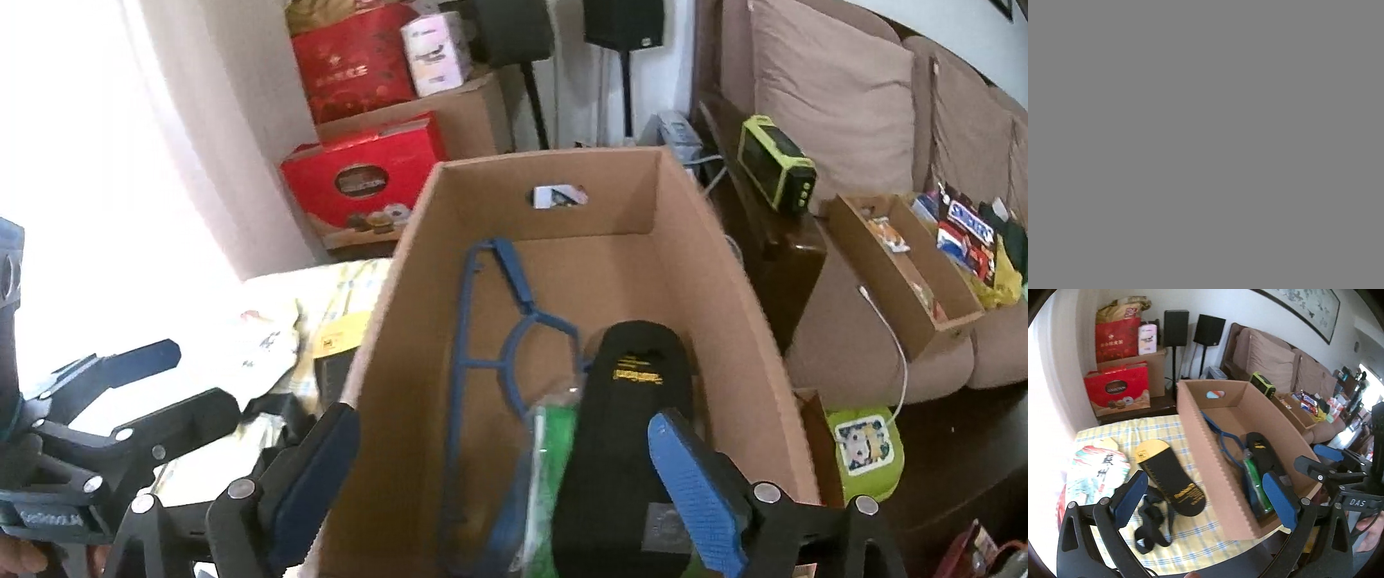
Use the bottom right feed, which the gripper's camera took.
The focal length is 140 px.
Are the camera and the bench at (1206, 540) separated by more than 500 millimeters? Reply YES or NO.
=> NO
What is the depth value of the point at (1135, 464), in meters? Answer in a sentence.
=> The point at (1135, 464) appears at a camera distance of 0.284 meters.
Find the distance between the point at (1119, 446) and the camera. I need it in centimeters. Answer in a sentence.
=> Relative to the camera, the point at (1119, 446) sits at a depth of 30.4 centimeters.
